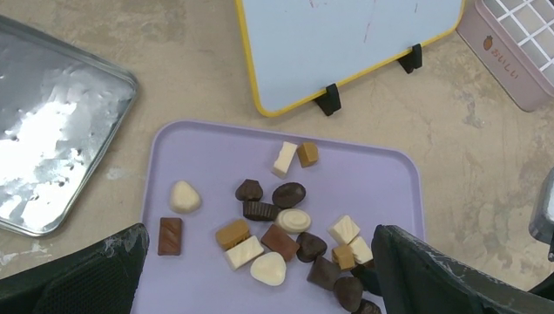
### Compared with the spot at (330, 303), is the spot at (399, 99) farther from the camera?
yes

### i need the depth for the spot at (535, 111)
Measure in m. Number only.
0.550

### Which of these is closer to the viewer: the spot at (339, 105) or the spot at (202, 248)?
spot at (202, 248)

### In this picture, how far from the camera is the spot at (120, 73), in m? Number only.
0.404

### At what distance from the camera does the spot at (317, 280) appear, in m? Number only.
0.362

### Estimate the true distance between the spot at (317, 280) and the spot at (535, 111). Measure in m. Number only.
0.440

